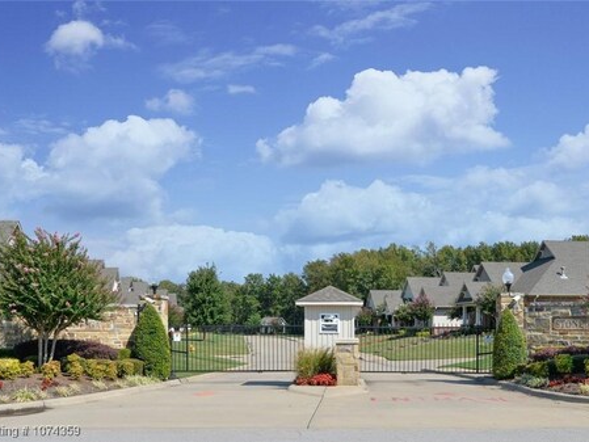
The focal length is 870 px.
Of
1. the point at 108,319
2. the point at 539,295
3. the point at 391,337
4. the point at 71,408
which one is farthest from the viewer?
the point at 391,337

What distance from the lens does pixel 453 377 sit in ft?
91.5

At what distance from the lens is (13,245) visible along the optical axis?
2240 cm

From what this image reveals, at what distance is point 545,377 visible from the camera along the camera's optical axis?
2185 cm

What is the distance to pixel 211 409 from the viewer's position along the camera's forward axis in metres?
17.4

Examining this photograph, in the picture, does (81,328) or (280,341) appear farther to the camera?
(280,341)

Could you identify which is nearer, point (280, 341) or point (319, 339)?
point (319, 339)

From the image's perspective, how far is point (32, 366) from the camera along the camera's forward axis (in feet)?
68.8

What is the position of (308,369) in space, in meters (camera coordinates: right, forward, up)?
(0.37, 22.28, -3.80)

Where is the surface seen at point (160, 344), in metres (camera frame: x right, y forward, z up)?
(-3.74, 24.59, -3.46)

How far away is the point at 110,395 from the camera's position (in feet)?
68.1

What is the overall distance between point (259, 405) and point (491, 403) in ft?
16.2

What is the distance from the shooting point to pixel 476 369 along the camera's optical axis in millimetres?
29078

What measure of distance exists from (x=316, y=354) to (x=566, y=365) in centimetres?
630

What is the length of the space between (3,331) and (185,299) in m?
41.0

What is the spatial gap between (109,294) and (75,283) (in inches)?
46.5

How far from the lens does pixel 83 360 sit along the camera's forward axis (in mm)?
22230

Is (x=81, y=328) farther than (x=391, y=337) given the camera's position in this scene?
No

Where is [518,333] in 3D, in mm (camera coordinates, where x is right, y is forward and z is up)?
(6402, 24512, -3223)

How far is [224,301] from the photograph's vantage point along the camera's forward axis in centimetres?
6693

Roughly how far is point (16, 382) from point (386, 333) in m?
54.1

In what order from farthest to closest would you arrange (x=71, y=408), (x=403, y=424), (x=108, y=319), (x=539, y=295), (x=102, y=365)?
(x=539, y=295), (x=108, y=319), (x=102, y=365), (x=71, y=408), (x=403, y=424)

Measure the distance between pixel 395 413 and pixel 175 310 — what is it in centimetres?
5705
